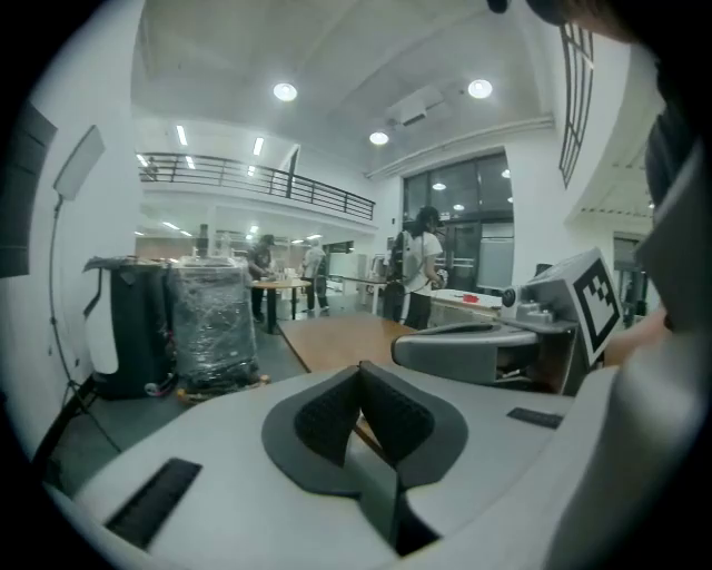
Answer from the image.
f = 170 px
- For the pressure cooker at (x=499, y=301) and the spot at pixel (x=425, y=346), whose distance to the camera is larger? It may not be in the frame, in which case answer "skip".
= skip
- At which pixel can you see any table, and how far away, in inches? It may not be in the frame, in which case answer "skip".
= (x=330, y=335), 29 inches
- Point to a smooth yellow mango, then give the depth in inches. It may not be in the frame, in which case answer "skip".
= skip
